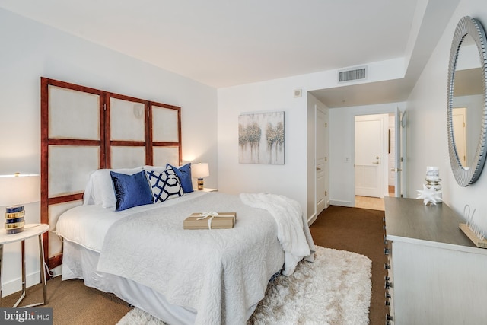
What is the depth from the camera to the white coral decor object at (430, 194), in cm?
186.2
